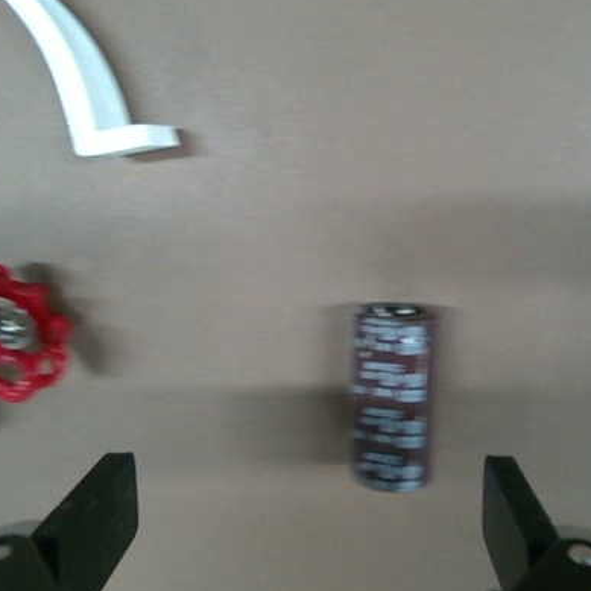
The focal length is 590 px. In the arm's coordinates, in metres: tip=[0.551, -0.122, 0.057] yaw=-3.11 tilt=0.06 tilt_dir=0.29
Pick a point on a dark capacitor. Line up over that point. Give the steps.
Dark capacitor: at (394, 395)
Going straight down, the gripper lands at: (329, 408)
Gap right in the picture ≈ 0.024 m
Gap up in the picture ≈ 0.014 m
Picture right, in the arm's axes = (cos(yaw), sin(yaw)) = (cos(-3.11), sin(-3.11)) = (-1.000, -0.032)
Picture up, in the arm's axes = (-sin(yaw), cos(yaw)) = (0.032, -1.000)
Move = gap right × picture right + gap up × picture up = 0.024 × (-1.000, -0.032) + 0.014 × (0.032, -1.000) = (-0.024, -0.015) m
New position = tip + move = (0.551, -0.122) + (-0.024, -0.015) = (0.527, -0.137) m
Length of the move = √((-0.024)² + (-0.015)²) = 0.028 m
Lined up to begin with (within 0.02 m)? 0.028 ≥ 0.02, so no
